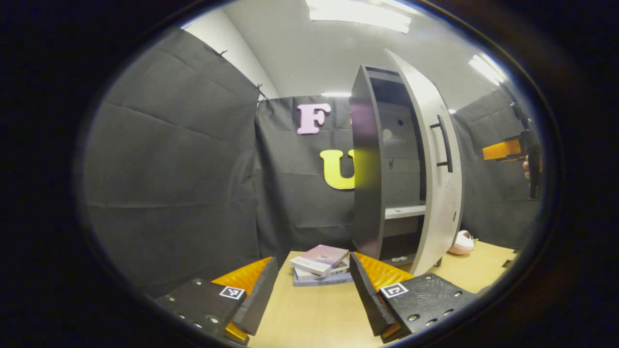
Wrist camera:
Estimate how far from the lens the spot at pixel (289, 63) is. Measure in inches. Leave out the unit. 77.9
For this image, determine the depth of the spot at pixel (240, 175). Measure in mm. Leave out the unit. 929
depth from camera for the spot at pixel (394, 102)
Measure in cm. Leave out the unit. 72.3
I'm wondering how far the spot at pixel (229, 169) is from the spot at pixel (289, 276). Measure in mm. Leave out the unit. 742
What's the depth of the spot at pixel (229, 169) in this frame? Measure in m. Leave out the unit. 0.850
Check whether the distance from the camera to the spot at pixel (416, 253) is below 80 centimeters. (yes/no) yes
